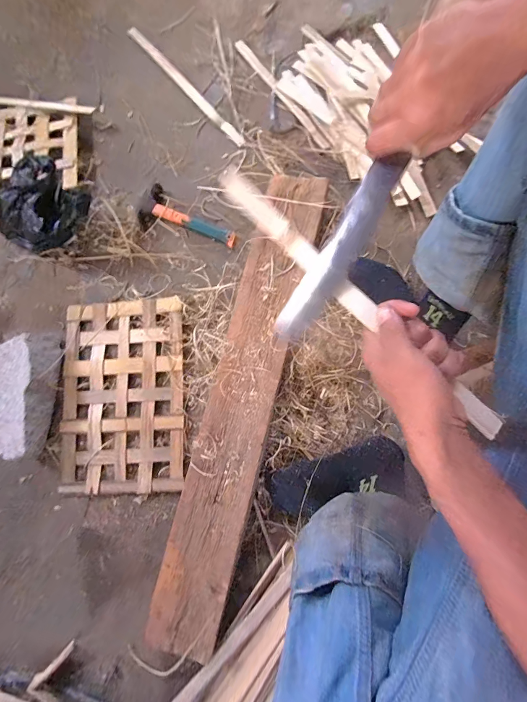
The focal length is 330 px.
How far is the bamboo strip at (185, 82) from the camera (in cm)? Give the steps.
Opposite edges: (130, 29), (244, 146)
Actual size: about 36.6 cm
Size in the image = sqrt((244 - 130)^2 + (146 - 29)^2) = 163 px
Distance from the camera = focal length * actual size / size in the image = 330 * 36.6 / 163 = 74.1 cm
